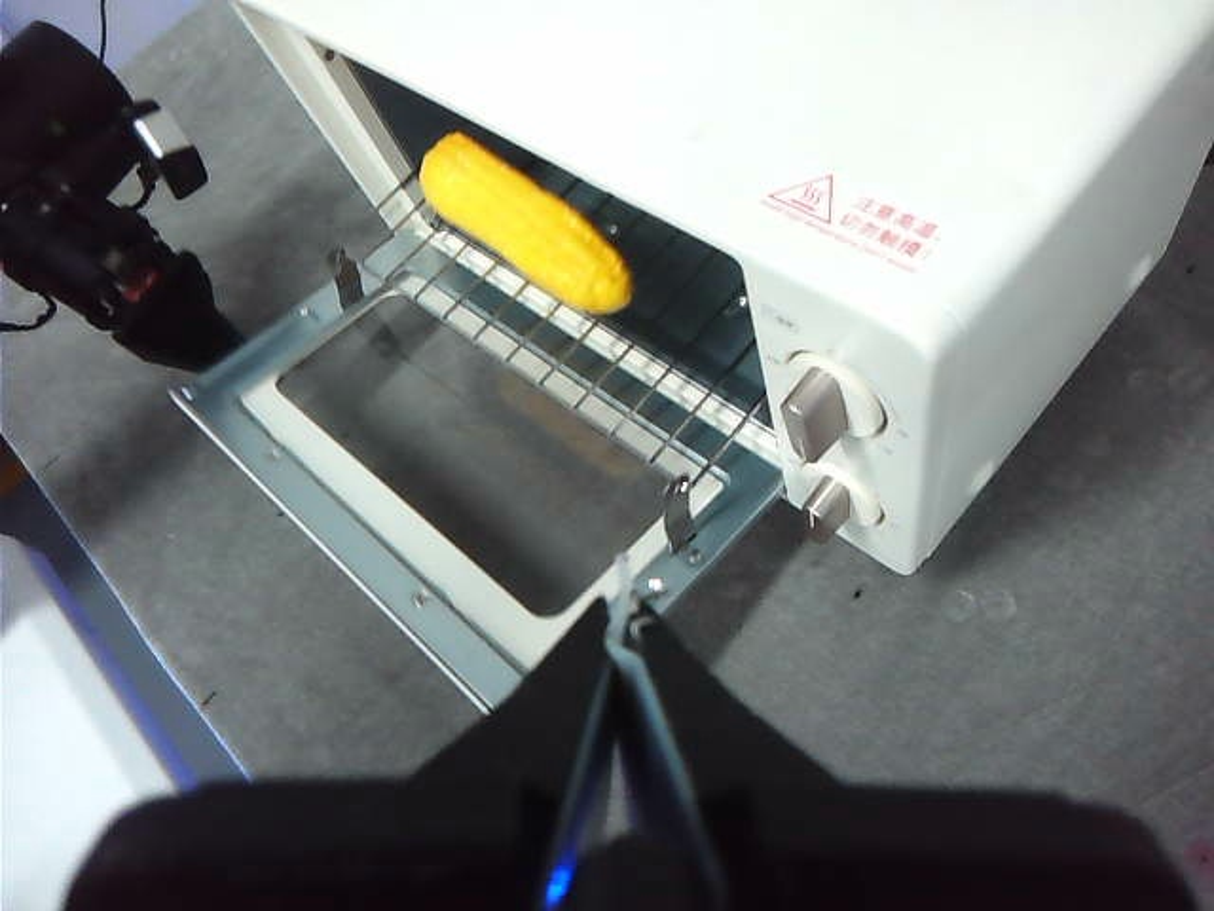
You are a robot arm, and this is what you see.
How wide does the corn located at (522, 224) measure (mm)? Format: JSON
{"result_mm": 37}

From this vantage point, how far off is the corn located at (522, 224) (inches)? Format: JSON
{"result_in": 14.8}

